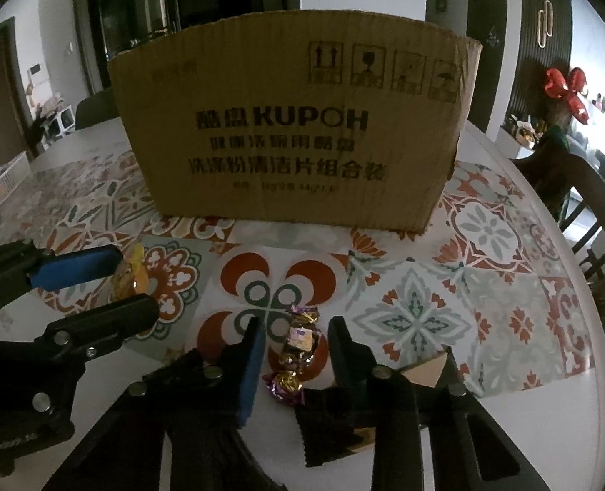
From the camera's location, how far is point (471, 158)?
0.969 feet

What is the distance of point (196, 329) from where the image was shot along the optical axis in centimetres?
14.0

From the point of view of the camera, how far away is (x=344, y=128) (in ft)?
0.44

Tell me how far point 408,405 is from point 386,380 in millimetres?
13

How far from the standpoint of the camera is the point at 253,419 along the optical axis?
0.346 feet

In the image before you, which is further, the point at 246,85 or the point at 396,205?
the point at 396,205

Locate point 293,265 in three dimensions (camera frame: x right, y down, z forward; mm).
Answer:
(-6, 13, 173)

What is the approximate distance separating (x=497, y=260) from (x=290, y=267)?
17.2cm

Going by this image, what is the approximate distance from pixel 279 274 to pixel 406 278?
85 millimetres

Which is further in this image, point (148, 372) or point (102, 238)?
point (102, 238)

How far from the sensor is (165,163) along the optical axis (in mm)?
163

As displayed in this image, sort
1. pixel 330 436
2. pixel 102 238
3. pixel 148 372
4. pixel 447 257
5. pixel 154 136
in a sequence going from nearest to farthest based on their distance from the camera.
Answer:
1. pixel 330 436
2. pixel 148 372
3. pixel 154 136
4. pixel 447 257
5. pixel 102 238

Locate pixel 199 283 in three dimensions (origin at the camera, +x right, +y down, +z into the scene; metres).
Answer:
(-0.070, 0.025, 0.163)

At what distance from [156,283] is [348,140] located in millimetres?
160

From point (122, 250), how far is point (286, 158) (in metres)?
0.16

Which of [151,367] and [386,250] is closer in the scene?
[151,367]

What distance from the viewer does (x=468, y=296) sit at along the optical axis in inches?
5.91

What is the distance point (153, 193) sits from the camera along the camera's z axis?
7.41 inches

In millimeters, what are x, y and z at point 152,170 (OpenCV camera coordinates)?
(-116, -59, 170)

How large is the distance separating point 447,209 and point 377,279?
0.12 meters

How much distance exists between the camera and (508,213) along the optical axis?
213 mm

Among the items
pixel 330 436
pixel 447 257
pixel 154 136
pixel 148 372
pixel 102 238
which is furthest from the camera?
pixel 102 238

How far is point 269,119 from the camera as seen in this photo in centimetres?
13.5
